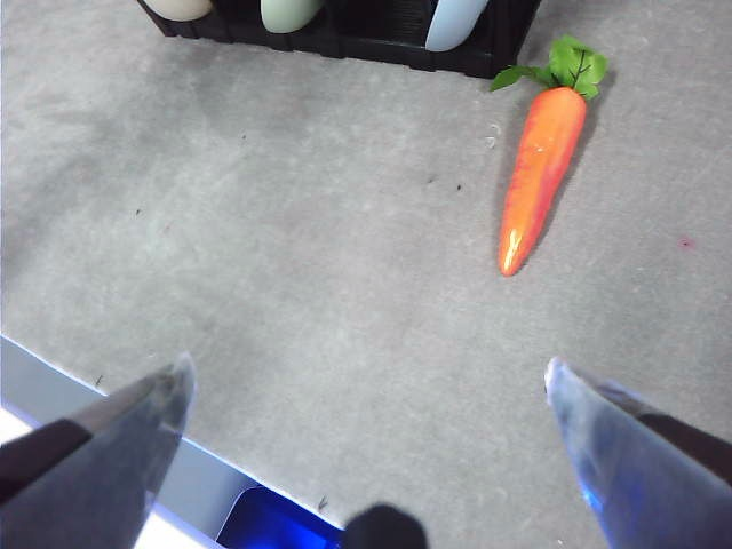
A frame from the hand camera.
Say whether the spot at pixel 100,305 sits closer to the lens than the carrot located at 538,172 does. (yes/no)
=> No.
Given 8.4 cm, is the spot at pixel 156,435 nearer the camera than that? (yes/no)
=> No.
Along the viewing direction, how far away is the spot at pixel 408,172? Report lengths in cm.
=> 42
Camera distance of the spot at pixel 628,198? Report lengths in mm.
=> 361
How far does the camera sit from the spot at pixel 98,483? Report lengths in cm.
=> 9
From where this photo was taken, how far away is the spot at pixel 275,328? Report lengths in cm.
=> 40
